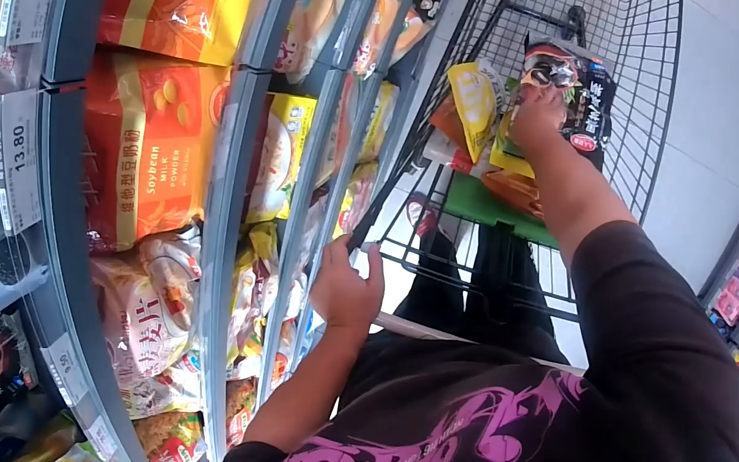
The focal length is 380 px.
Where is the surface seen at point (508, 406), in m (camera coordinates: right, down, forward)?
(0.113, 0.156, 0.286)

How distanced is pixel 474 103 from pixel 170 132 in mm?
627

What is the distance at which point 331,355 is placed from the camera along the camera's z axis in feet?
1.779

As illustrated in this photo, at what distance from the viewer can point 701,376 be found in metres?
0.155

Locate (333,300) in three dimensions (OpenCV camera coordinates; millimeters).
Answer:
(-56, 106, 572)

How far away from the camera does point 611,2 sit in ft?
2.153

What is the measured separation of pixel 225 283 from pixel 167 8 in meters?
0.417

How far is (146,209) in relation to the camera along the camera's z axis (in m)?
0.354

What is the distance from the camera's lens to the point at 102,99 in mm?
275

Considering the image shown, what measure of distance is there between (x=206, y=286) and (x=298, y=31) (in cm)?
45.2

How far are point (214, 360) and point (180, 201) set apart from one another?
402mm

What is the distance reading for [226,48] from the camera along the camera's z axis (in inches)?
13.82

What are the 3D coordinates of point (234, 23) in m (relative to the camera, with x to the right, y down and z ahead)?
(-0.150, -0.210, 0.339)

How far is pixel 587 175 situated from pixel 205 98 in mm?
449

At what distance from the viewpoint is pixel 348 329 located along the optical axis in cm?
56.5

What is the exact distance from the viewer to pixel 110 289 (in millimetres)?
346

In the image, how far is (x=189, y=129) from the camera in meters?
0.348

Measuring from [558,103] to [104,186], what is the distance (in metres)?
0.813
